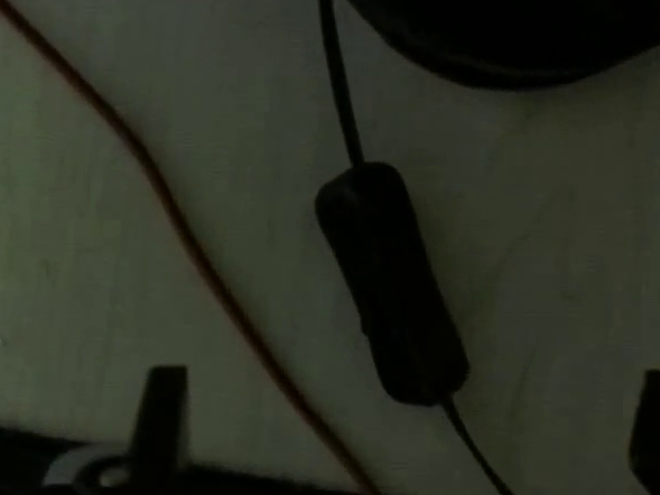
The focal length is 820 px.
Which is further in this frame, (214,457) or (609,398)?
(609,398)

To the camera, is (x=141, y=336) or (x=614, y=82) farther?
(x=614, y=82)

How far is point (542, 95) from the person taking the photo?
0.715 ft

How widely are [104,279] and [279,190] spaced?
0.156 feet

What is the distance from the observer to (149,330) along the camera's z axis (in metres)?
0.197

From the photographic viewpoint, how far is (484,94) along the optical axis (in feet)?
0.702

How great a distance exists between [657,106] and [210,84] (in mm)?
117

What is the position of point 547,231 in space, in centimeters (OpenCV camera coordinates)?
(5.6, -0.4, 22.1)

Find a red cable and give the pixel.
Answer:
(152,166)

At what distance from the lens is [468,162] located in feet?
0.703

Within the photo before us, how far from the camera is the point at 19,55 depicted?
0.610ft

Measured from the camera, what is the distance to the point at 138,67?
0.192m

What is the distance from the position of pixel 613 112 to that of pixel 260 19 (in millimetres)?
95

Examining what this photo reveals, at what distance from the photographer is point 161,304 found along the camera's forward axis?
19.7cm

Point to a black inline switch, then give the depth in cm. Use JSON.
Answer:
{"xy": [394, 282], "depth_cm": 19.4}

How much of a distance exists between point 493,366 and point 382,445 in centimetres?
3.6

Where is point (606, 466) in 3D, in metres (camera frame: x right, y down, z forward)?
(0.076, 0.061, 0.230)

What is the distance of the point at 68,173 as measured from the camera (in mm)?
190
